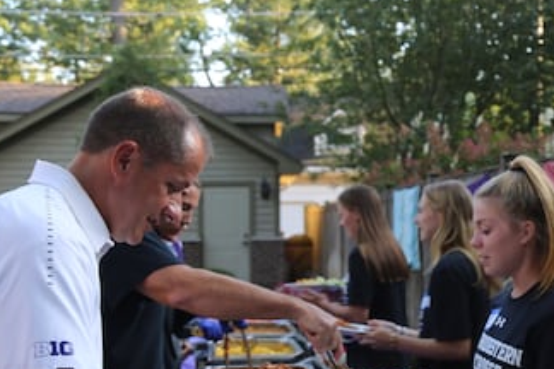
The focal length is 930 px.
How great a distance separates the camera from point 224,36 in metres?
38.3

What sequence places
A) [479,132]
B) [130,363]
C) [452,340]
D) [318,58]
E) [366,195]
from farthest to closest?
[318,58]
[479,132]
[366,195]
[452,340]
[130,363]

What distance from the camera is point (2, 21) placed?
1439 inches

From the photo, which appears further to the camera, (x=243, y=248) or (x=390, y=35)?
(x=243, y=248)

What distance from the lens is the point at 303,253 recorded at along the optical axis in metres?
21.5

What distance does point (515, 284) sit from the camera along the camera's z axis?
2995 mm

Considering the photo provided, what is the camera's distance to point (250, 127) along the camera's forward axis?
22719mm

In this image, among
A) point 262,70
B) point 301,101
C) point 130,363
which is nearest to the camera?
point 130,363

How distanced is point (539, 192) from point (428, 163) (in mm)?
9807

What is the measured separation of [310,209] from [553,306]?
2131 cm

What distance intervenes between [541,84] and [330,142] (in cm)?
380

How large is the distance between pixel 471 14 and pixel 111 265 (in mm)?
12050

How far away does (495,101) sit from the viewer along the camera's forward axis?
14699 mm

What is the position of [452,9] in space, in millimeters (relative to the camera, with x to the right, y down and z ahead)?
(2676, -2678, 14173)

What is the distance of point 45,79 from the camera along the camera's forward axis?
3783 cm

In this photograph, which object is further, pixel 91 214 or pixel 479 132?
pixel 479 132

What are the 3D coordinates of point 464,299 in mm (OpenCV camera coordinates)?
(864, 533, 4248)

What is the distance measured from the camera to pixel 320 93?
1624 cm

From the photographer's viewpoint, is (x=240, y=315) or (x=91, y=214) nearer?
(x=91, y=214)

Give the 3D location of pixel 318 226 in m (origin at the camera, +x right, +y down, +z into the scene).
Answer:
(0.99, 0.99, 22.02)

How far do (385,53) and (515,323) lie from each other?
12.0 meters

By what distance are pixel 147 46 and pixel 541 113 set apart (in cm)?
1045

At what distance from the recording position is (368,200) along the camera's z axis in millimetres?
5863
